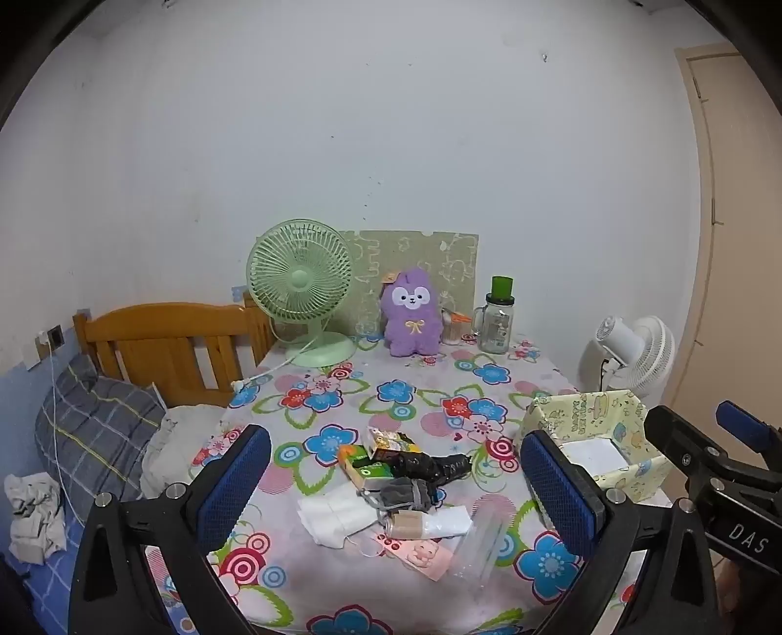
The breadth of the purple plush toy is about 0.131 metres.
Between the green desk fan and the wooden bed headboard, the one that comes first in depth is the green desk fan.
